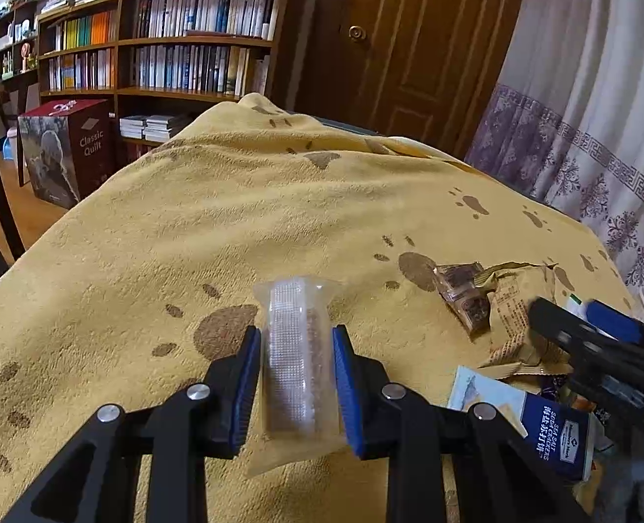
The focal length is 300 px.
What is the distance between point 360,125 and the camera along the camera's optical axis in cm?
127.2

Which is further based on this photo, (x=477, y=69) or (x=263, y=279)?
(x=477, y=69)

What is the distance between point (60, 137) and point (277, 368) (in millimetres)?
1540

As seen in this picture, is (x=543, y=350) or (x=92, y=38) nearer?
(x=543, y=350)

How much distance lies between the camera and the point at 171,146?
0.841 feet

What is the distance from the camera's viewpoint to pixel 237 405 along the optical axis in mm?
71

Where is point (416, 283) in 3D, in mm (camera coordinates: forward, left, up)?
(235, -76, -18)

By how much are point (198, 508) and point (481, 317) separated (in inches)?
8.64

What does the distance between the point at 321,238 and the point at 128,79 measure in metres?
1.528

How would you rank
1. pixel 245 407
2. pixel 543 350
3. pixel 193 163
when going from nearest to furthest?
pixel 245 407, pixel 543 350, pixel 193 163

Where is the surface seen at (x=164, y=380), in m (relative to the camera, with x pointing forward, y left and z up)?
(0.123, 0.074, -0.058)

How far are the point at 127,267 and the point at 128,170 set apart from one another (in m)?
0.121

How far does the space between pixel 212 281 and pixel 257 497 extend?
0.125 meters

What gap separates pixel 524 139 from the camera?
0.807 metres

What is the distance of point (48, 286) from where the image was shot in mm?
124

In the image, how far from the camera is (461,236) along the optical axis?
30.7 centimetres

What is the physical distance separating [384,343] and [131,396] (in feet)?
0.491

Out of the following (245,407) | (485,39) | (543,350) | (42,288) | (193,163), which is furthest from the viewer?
(485,39)

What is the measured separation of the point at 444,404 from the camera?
163 millimetres

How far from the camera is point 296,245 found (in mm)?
221

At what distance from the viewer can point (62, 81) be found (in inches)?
41.19

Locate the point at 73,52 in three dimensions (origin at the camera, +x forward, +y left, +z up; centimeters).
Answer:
(91.9, 131.8, 115.3)

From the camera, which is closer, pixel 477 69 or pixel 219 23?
pixel 219 23
